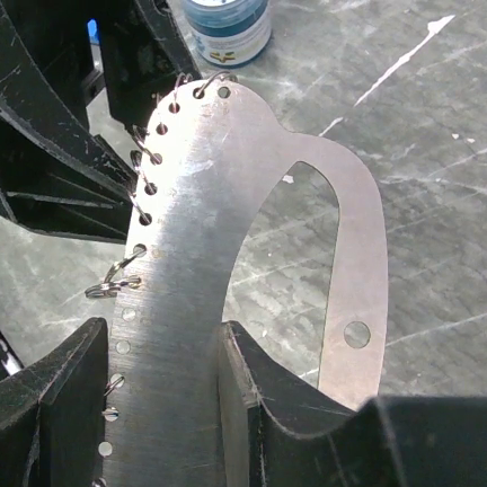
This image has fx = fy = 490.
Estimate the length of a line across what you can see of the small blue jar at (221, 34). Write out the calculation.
True size ≈ 6.4 cm
Edges: (192, 34), (271, 34)
Size in pixels = 271 - 192 = 79 px
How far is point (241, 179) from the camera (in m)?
0.155
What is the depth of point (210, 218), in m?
0.153
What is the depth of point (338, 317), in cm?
15.0
